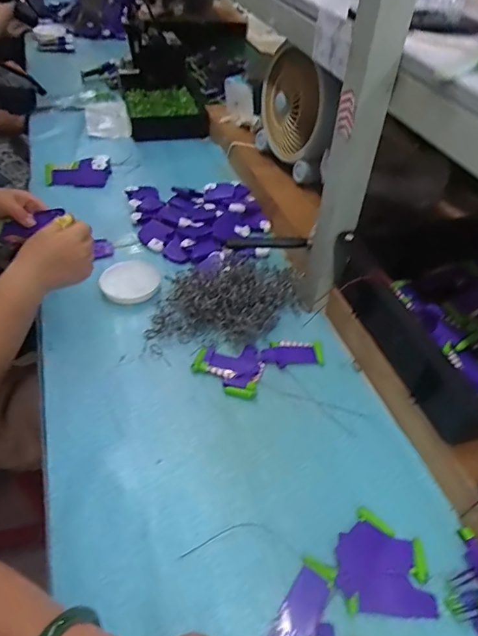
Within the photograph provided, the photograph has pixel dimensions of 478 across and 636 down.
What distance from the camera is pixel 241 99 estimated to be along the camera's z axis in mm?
1061

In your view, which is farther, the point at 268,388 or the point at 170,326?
the point at 170,326

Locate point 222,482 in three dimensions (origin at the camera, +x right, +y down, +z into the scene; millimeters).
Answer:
(-18, 190, 495)

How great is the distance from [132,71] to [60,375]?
98.8cm

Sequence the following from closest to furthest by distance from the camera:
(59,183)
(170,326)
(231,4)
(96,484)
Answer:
(96,484) → (170,326) → (59,183) → (231,4)

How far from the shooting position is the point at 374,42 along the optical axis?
17.46 inches

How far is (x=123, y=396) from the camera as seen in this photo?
57.7 cm

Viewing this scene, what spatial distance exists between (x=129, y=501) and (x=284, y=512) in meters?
0.170

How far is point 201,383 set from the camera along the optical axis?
598 millimetres

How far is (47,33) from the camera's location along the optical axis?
6.403 ft

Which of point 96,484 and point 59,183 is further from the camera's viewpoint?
point 59,183

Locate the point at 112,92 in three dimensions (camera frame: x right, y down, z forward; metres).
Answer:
(-0.366, -0.656, 1.356)

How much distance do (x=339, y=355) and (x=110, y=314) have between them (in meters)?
0.352

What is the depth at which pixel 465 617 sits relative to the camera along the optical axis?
0.394m

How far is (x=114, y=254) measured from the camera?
0.795 meters

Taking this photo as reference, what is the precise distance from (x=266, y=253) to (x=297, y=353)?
23.6cm

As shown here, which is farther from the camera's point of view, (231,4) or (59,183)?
(231,4)

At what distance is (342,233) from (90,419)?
1.341 ft

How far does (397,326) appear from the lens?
20.48 inches

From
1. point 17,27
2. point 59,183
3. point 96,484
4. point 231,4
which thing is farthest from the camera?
point 231,4

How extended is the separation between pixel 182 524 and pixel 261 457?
0.387 ft

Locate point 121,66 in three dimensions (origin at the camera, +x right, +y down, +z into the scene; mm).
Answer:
(-319, -685, 1272)

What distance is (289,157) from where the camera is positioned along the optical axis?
34.52 inches
